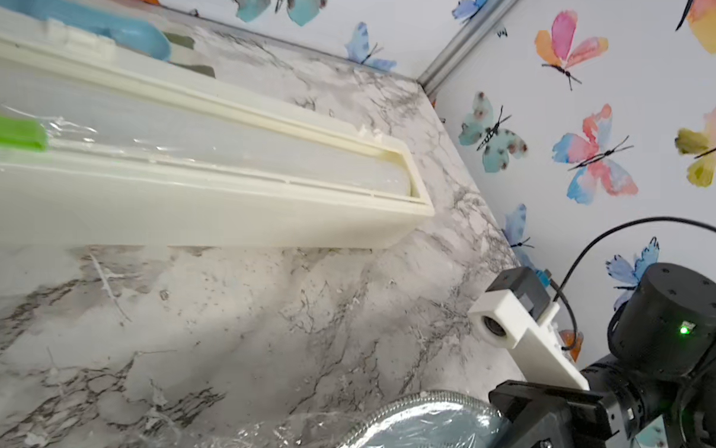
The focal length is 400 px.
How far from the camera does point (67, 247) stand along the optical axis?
0.27 meters

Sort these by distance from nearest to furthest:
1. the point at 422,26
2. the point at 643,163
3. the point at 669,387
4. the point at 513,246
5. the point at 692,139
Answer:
1. the point at 669,387
2. the point at 692,139
3. the point at 643,163
4. the point at 422,26
5. the point at 513,246

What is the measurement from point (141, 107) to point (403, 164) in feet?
0.79

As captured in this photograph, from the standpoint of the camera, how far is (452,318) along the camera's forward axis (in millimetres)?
477

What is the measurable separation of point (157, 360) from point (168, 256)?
0.235ft

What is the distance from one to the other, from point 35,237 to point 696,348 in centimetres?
39.4

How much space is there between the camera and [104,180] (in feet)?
0.76

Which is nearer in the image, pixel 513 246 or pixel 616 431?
pixel 616 431

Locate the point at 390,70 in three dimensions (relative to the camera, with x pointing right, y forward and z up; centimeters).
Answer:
(6.5, 75.4, 25.6)

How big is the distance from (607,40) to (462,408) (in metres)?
0.66

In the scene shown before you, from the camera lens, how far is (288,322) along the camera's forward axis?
337mm

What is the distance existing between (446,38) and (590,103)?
0.28 metres

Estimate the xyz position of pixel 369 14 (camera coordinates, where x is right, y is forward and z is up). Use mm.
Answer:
(23, 617, 280)

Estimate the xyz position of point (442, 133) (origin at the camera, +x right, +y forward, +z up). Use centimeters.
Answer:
(16.1, 74.2, 15.3)

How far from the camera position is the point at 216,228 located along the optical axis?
30.9cm

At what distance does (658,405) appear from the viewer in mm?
232

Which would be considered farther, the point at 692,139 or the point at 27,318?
the point at 692,139

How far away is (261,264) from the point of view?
35.1 cm

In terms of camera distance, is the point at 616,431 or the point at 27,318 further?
the point at 27,318

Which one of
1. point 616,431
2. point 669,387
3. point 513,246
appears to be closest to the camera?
point 616,431

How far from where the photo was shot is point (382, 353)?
380 millimetres

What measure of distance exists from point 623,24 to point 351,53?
434mm

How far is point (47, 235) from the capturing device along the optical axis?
25.9 centimetres
